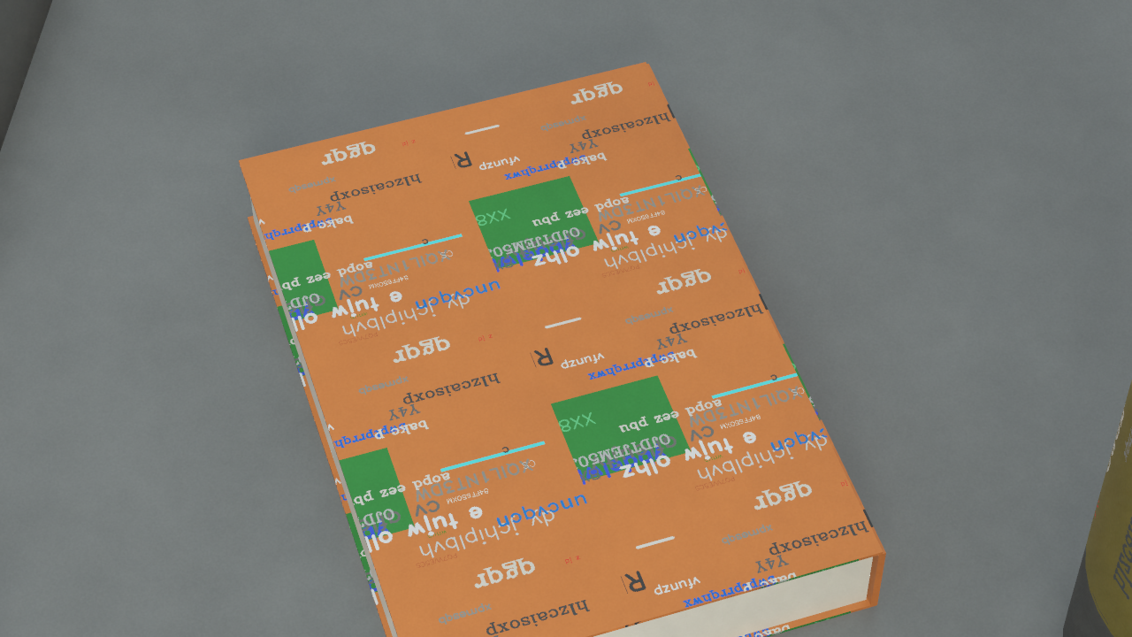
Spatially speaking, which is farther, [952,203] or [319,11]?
[319,11]

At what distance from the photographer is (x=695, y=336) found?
703 mm

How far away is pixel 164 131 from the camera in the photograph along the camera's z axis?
2.581 ft

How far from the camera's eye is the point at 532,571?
655 mm

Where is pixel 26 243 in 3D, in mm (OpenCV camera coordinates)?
(-160, -22, 759)

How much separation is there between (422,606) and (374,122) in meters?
0.19

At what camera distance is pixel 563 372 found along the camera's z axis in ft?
2.28

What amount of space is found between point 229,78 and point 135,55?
32 millimetres

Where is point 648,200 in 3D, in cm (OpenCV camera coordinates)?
(2.4, -3.4, 73.4)

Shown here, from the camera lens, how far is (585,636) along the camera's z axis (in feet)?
2.11

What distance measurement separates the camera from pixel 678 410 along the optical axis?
27.05 inches

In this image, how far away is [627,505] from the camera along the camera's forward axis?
2.191 ft

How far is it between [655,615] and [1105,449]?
14.7cm

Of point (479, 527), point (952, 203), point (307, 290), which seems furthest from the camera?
point (952, 203)

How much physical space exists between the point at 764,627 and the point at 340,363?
5.32 inches

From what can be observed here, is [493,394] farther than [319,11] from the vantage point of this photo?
No

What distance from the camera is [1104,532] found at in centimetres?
61.7

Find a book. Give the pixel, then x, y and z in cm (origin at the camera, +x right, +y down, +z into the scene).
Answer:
(554,377), at (-0.3, 1.6, 69.4)
